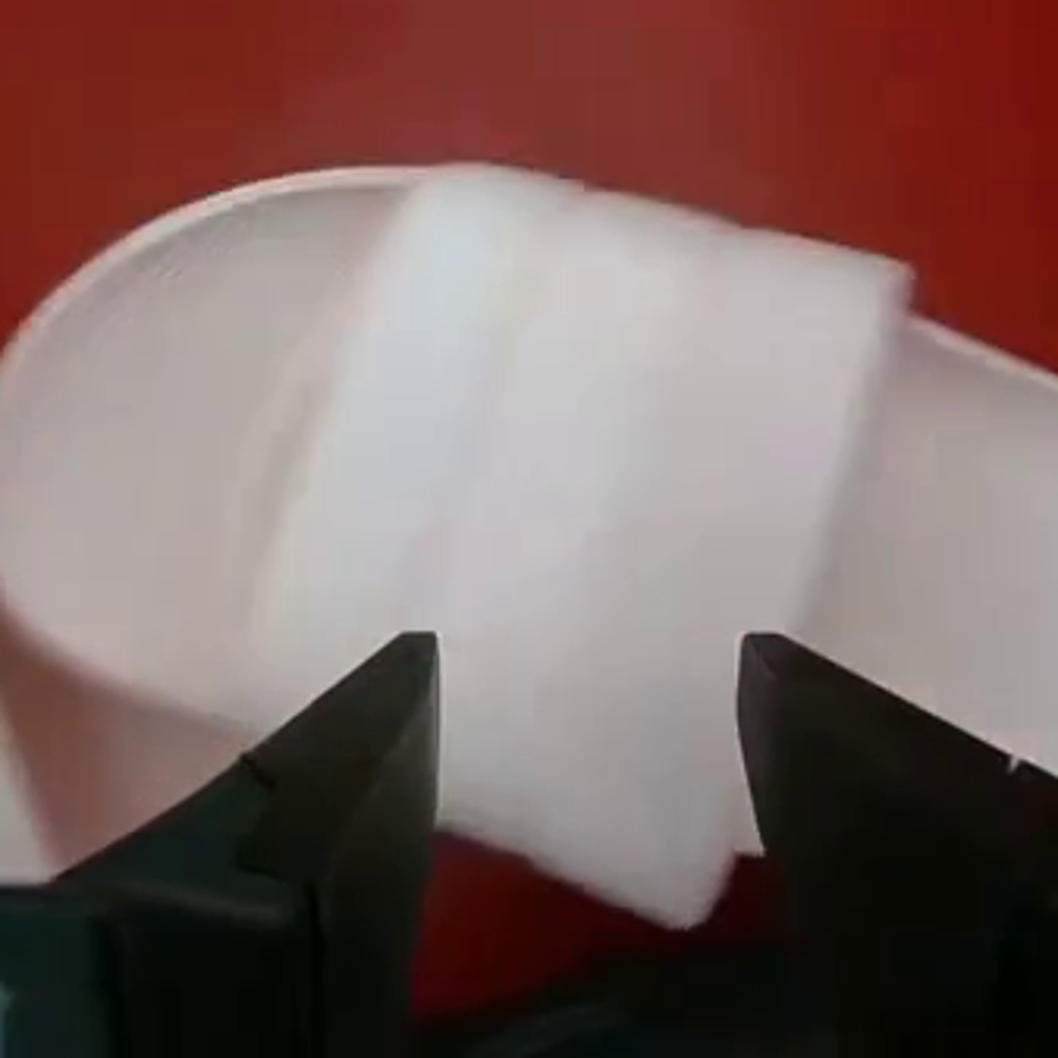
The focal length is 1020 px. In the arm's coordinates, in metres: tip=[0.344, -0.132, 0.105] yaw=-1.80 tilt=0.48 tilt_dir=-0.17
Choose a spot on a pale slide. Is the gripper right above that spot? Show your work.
Pale slide: at (516, 560)
Spot straight below the gripper: (573, 662)
Offset right in the image ≈ -0.007 m
Offset up in the image ≈ 0.014 m
Image right, in the arm's axes = (cos(yaw), sin(yaw)) = (cos(-1.80), sin(-1.80)) = (-0.227, -0.974)
Image up, in the arm's axes = (-sin(yaw), cos(yaw)) = (0.974, -0.227)
Move = offset right × image right + offset up × image up = -0.007 × (-0.227, -0.974) + 0.014 × (0.974, -0.227) = (0.015, 0.004) m
New position = tip + move = (0.344, -0.132) + (0.015, 0.004) = (0.359, -0.128) m
Length of the move = √(0.015² + 0.004²) = 0.016 m
Lined up (within 0.02 m)? 0.016 < 0.02, so yes
